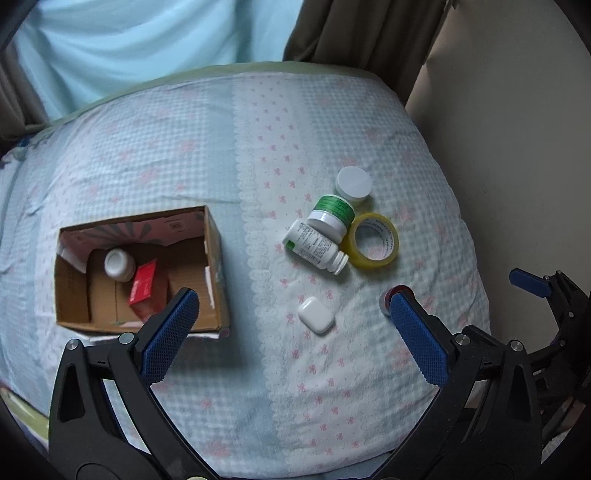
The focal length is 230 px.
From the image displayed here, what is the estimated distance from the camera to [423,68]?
599 millimetres

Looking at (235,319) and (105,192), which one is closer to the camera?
(235,319)

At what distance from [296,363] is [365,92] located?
690 millimetres

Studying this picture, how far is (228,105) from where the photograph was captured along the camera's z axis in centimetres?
49.0

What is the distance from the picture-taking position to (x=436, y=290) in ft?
1.237

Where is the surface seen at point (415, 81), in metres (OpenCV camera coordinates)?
(0.454, -0.549, 0.648)

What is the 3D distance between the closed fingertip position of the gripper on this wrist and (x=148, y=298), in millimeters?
229

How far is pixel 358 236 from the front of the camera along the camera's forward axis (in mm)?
407

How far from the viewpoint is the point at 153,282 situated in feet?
0.890

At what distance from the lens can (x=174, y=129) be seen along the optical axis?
17.67 inches

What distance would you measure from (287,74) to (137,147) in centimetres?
45.0

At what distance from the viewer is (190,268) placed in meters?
0.348

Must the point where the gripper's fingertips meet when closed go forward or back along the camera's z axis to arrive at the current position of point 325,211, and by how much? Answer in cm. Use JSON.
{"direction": "forward", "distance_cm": 22.2}

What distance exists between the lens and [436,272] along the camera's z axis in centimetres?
39.0

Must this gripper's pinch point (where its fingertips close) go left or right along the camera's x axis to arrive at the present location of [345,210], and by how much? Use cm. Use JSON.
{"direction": "right", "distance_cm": 8.0}

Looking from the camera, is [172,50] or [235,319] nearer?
[235,319]

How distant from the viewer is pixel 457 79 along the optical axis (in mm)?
474

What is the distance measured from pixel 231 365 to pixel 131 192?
15.20 inches

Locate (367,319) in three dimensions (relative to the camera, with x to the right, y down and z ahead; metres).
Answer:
(0.122, 0.160, 0.352)

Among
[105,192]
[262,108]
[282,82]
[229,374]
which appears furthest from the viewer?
[282,82]

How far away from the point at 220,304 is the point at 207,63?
92.7cm

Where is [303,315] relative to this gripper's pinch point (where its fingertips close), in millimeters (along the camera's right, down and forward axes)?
(11, 104, 207)

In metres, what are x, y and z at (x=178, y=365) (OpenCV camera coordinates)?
(-0.192, 0.228, 0.285)

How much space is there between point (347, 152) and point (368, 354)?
405 mm

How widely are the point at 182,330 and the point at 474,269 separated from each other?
22.69 inches

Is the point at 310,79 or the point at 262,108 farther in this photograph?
the point at 310,79

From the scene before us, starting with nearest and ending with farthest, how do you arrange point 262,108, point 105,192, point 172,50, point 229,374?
1. point 229,374
2. point 105,192
3. point 262,108
4. point 172,50
